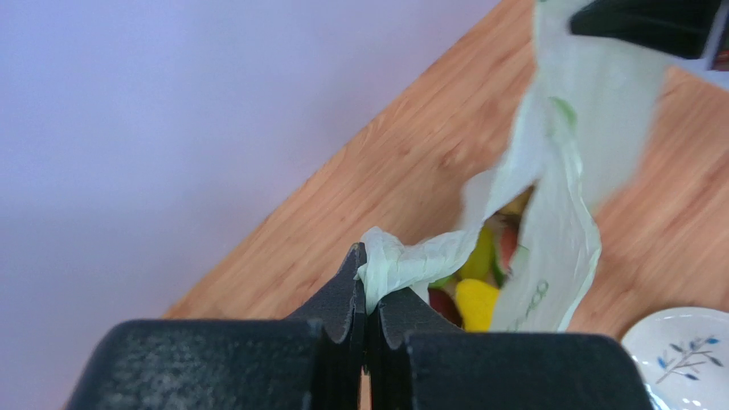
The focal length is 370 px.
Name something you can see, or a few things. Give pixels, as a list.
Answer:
- bag (402,261)

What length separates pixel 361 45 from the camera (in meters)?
0.52

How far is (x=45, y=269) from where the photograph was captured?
40.8 centimetres

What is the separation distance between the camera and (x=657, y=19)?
215mm

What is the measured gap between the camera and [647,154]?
0.54 meters

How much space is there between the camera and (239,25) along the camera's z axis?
1.255 ft

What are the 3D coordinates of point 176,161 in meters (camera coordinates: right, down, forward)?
(-0.228, -0.056, 0.434)

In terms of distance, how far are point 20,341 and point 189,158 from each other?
30.4 centimetres

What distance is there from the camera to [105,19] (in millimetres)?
309

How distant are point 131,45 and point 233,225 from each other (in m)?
0.29

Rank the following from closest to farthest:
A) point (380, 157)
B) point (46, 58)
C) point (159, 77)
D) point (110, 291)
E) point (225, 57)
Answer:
point (46, 58), point (159, 77), point (225, 57), point (110, 291), point (380, 157)

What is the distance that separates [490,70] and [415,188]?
0.26 m

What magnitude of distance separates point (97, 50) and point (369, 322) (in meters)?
0.37

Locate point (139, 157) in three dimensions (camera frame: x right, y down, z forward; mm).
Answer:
(-252, -56, 401)

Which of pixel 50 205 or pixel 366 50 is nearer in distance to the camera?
pixel 50 205

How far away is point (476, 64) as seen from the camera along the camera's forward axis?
0.65 metres

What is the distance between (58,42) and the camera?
0.983ft

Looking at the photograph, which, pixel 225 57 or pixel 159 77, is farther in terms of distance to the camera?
pixel 225 57
